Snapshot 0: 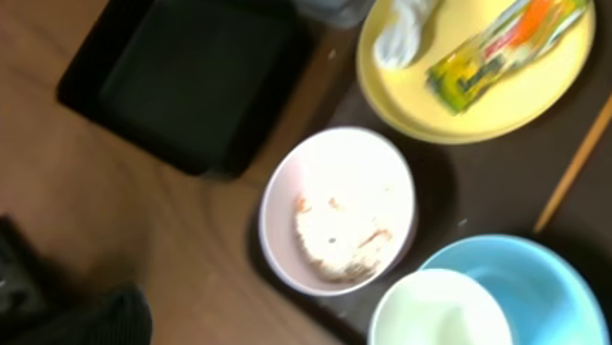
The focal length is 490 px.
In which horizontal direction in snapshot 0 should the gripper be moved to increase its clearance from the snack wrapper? left
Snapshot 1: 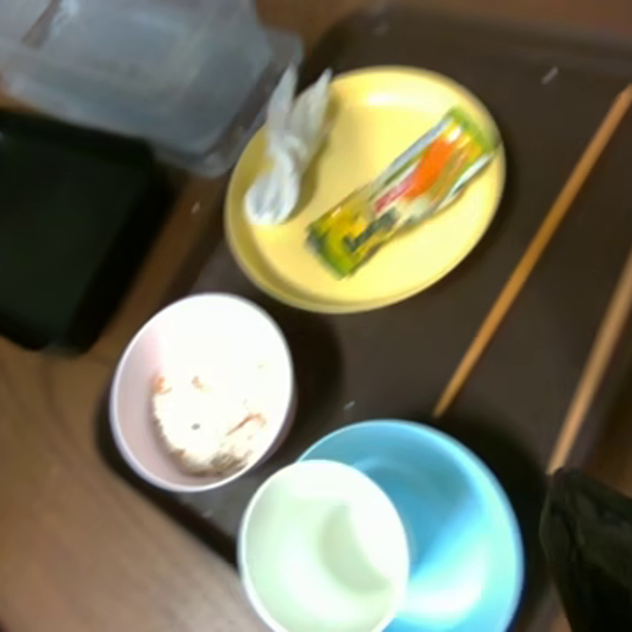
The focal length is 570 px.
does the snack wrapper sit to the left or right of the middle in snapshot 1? right
